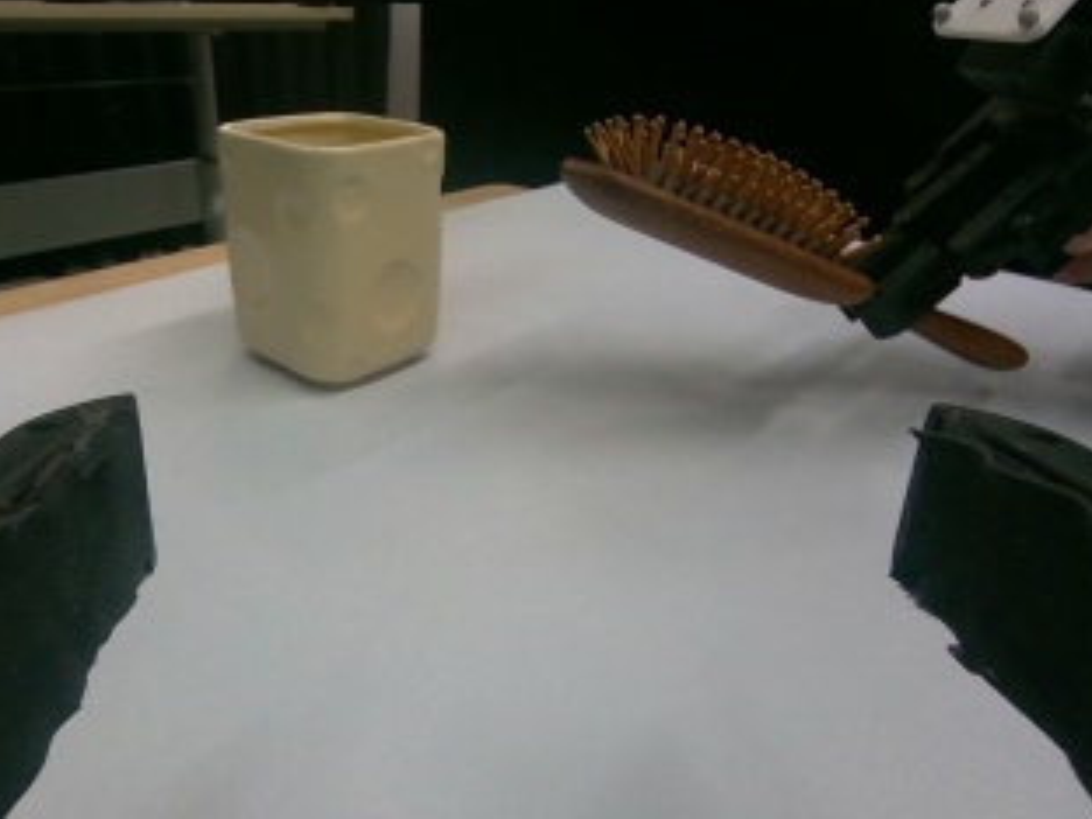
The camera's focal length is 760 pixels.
**To push the cup away from the hairbrush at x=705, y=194, which side of the cup does my hand go on, left or right, from the camera's view? Answer in JSON.**
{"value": "right"}

**If you traced a finger across the picture starting from its right side, would it hit the cup after the hairbrush? Answer in JSON.**
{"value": "yes"}

